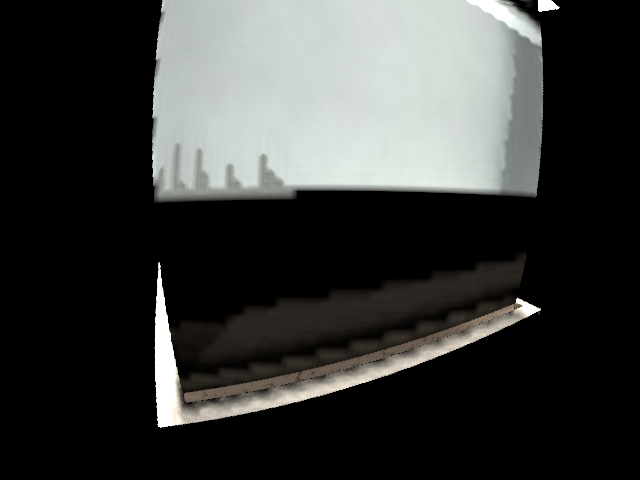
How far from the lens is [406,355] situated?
6.448 ft

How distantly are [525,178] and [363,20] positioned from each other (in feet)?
5.47

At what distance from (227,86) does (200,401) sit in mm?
1475

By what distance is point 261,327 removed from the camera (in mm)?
1523

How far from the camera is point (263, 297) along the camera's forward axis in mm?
1487

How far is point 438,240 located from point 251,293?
111.0cm

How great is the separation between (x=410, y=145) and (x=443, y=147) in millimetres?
245

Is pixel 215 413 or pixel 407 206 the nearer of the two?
pixel 215 413

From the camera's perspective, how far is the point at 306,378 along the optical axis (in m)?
1.72

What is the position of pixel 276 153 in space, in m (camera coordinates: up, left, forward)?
(0.359, 0.180, 1.341)

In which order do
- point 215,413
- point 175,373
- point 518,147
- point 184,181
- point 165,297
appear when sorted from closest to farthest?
point 184,181
point 165,297
point 215,413
point 175,373
point 518,147

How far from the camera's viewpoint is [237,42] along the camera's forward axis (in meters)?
1.14

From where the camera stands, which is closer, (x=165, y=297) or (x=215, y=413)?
(x=165, y=297)

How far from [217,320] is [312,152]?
2.808 ft

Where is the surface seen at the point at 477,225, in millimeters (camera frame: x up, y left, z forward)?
(94, -1025, 1999)

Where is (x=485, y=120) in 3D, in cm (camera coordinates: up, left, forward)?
(74.7, -103.4, 181.1)

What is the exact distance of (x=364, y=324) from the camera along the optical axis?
1790mm

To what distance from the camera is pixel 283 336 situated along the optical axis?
1.59 meters

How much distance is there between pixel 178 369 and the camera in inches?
54.82

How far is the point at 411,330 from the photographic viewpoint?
1.98 m

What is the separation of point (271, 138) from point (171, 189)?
1.488ft

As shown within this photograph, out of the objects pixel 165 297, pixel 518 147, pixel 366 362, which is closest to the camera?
pixel 165 297

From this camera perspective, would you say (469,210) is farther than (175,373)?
Yes
